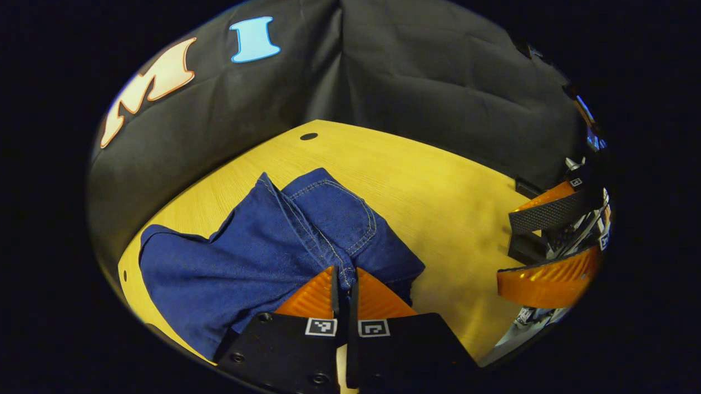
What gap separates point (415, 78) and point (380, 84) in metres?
0.145

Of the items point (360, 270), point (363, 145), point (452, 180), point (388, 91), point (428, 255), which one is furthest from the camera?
point (388, 91)

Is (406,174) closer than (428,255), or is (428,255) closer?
(428,255)

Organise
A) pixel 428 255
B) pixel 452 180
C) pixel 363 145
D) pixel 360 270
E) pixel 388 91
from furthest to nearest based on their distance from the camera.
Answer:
pixel 388 91 > pixel 363 145 > pixel 452 180 > pixel 428 255 > pixel 360 270

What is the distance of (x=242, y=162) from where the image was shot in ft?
1.342

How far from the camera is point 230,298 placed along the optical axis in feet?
0.378

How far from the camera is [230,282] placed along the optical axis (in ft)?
0.432

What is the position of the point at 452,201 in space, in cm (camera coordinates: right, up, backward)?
(15.5, -0.7, -24.1)

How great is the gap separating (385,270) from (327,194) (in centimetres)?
12.7

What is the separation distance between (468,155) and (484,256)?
587 millimetres

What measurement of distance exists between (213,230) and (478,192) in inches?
17.99

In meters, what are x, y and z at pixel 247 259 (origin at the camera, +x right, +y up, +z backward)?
(-0.110, -0.074, -0.155)

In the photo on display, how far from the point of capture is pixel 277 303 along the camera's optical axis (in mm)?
121

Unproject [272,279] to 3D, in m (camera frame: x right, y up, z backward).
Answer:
(-0.072, -0.087, -0.138)

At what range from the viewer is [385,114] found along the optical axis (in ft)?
2.172

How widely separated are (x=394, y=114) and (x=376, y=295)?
0.737 meters

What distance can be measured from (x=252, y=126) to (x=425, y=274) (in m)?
0.605

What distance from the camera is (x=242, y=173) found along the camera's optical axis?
0.363 metres

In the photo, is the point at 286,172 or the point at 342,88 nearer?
the point at 286,172

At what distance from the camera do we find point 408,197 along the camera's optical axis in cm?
25.9

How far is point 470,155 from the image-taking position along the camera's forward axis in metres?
0.578

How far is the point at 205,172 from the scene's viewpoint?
1.312ft

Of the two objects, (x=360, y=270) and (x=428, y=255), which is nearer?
(x=360, y=270)
